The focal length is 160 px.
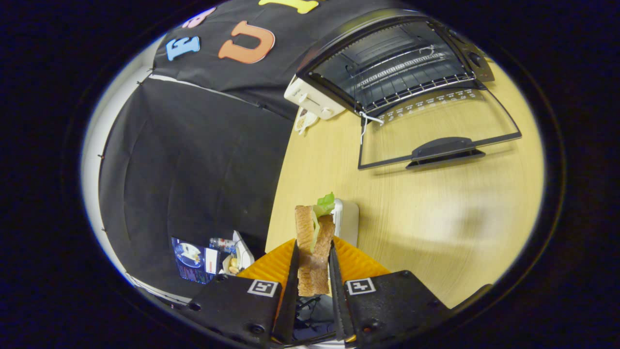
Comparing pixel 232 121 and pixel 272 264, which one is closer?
pixel 272 264

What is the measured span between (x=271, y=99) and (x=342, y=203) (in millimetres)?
875

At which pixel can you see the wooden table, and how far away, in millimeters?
(436, 218), 160 millimeters

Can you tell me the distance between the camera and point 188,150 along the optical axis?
2.340 ft

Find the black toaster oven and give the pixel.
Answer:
(392, 63)

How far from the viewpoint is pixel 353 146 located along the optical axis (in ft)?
1.130

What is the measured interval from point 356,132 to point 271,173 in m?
0.739

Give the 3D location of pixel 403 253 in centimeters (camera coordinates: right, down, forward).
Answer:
(12.7, 11.7, 17.5)

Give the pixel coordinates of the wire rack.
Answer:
(411, 80)

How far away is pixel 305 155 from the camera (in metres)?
0.501

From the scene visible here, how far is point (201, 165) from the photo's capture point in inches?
30.30

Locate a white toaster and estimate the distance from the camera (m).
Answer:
(314, 100), 0.349 m

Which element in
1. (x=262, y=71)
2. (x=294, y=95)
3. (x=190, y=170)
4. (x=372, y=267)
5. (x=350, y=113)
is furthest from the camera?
(x=190, y=170)

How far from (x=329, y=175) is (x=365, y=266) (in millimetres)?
301

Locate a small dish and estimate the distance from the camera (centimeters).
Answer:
[304, 121], 54.6 centimeters

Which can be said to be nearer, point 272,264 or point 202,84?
point 272,264

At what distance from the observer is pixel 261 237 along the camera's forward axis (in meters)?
1.007

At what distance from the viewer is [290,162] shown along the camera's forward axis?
57.7cm

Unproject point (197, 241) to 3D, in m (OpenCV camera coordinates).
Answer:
(-0.781, 0.468, 0.781)

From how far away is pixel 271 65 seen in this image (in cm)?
54.9

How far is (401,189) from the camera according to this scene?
220mm

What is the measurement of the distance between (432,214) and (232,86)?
3.496ft
